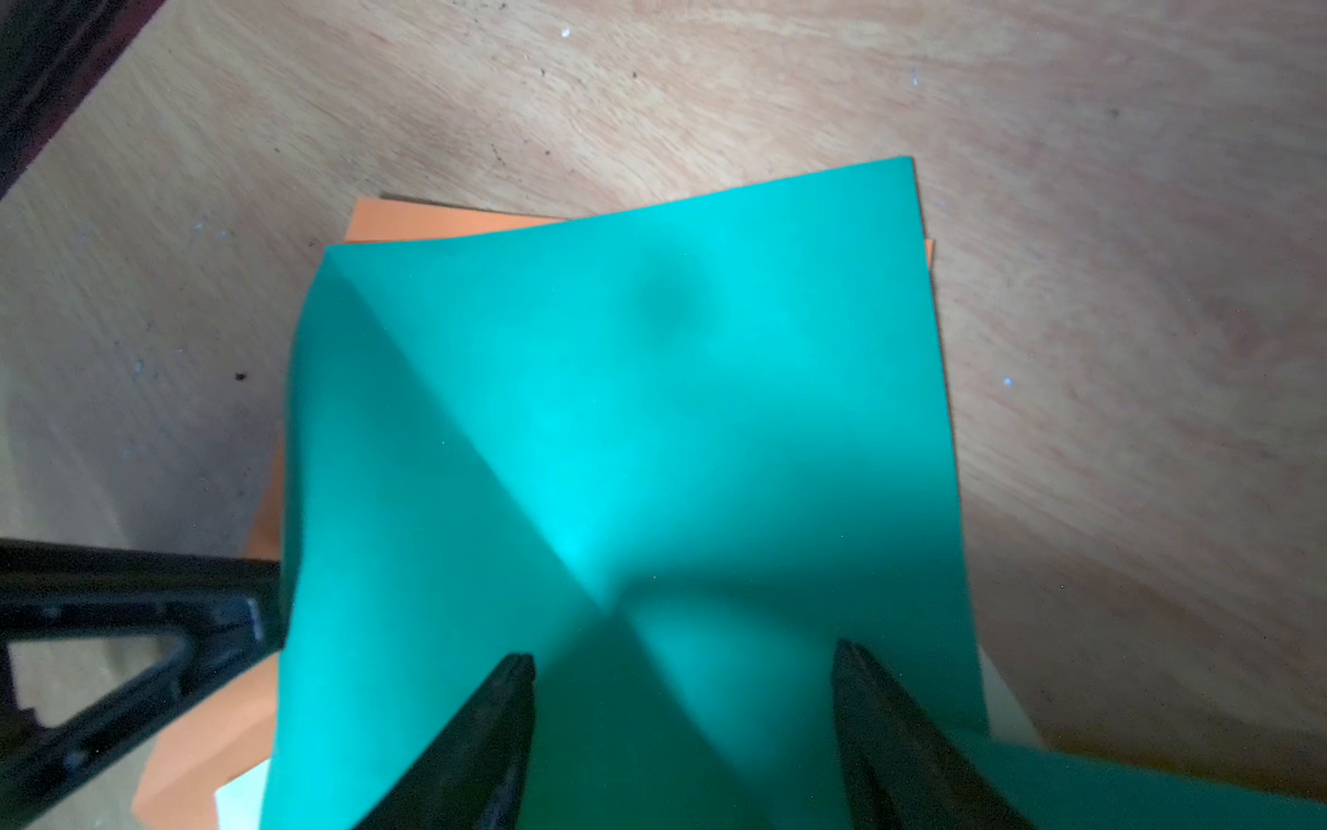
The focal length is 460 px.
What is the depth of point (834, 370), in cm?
11.3
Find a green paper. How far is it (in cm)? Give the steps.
Pixel: (624, 445)
Edge pixels: (288, 564), (956, 483)
Apparent span = sqrt((956 - 288)^2 + (564 - 483)^2) = 673 px
Physical span ≈ 17.3 cm
Depth = focal length * physical span / apparent span = 460 * 17.3 / 673 = 11.8 cm
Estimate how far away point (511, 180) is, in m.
0.159
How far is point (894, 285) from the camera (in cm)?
11.5
